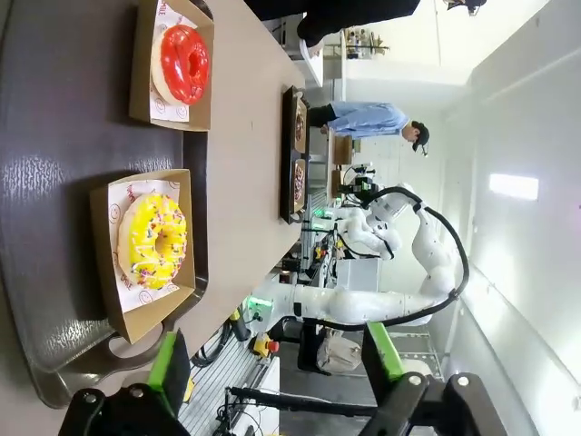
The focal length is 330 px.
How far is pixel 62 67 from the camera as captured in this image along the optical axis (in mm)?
199

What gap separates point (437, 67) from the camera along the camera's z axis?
13.012ft

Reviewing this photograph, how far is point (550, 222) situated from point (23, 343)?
3.03m

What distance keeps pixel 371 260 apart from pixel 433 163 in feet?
8.51

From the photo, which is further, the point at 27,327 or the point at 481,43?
the point at 481,43

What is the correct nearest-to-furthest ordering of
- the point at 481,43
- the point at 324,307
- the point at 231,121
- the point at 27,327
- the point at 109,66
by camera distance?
the point at 27,327
the point at 109,66
the point at 231,121
the point at 324,307
the point at 481,43

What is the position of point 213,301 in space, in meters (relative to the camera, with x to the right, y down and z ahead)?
(-0.117, 0.127, 0.528)

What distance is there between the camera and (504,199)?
119.52 inches

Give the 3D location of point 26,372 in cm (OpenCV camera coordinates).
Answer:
(-19.1, 11.0, 17.1)

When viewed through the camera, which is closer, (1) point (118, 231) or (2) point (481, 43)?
(1) point (118, 231)

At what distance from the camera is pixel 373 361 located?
11.4 cm

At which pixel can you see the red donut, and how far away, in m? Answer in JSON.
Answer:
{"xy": [183, 64], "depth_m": 0.308}

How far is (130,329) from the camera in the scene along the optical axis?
0.27 metres

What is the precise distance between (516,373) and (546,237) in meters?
1.20

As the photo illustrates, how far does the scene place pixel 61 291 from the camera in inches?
8.70

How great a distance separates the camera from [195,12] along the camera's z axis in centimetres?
32.2

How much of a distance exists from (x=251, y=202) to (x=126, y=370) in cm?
47.1

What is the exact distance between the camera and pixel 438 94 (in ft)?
13.55

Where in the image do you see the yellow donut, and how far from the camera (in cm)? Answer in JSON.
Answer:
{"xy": [152, 240], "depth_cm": 29.0}
